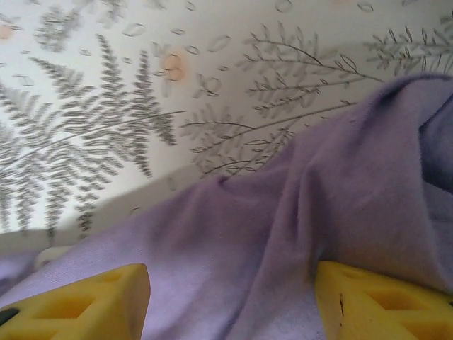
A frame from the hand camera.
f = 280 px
<question>How far forward until the jaws are level with the rumpled cloth at (x=297, y=227)? (Unit: cm) Format: JSON</question>
<answer>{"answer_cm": 1.0}</answer>
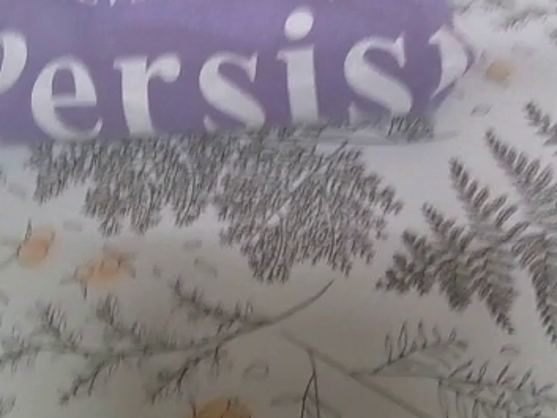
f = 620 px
<question>How far forward until the jaws are level with the t-shirt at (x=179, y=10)? (Unit: cm) Format: JSON</question>
<answer>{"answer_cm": 15.2}</answer>
